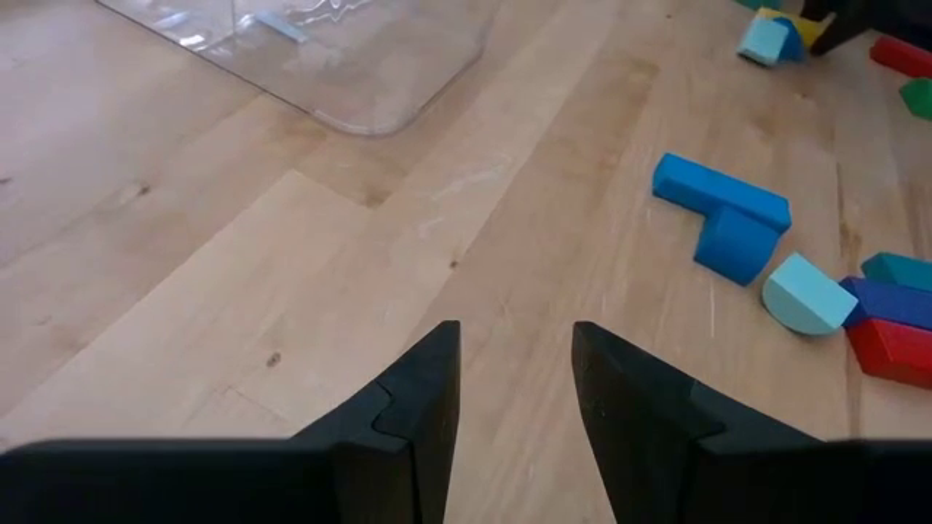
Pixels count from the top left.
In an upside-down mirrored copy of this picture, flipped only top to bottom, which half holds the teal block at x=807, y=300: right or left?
right

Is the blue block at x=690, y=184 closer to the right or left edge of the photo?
right

